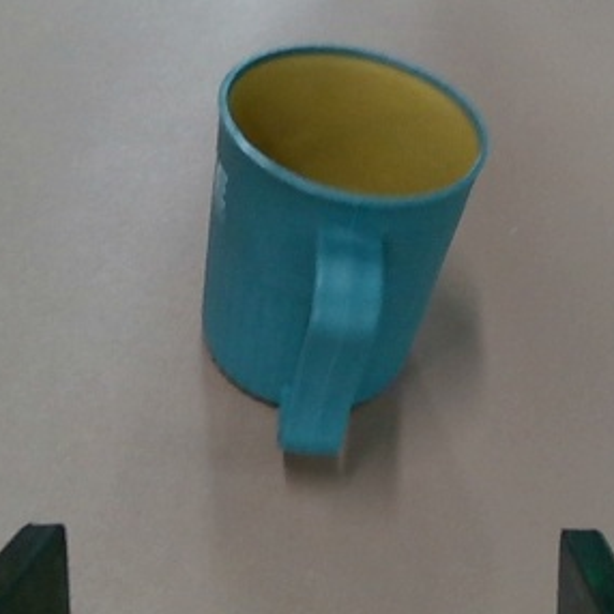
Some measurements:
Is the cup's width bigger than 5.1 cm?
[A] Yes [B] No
A
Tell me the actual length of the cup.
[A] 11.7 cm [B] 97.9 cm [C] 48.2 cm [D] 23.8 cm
A
